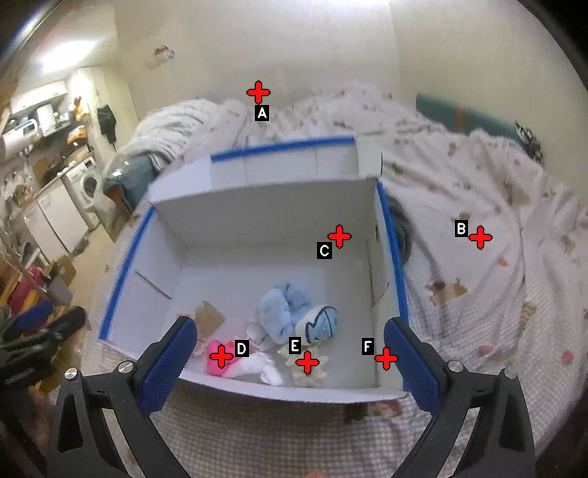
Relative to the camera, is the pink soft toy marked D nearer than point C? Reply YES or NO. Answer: YES
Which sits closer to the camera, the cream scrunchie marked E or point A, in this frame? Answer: The cream scrunchie marked E
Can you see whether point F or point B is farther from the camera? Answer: Point B
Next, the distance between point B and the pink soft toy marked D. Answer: 492 mm
